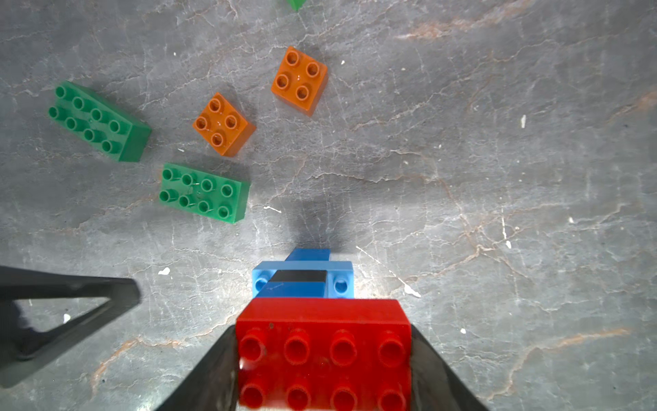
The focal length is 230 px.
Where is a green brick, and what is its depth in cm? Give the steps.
Pixel: (83, 112)
Edges: (87, 141), (110, 103)
Apparent span = √((110 - 87)² + (141 - 103)²) = 44 px
Actual span ≈ 3.3 cm
Depth = focal length × actual span / apparent span = 230 × 3.3 / 44 = 17.2 cm
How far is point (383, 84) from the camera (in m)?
0.179
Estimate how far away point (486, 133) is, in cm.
17.8
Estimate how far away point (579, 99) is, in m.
0.170
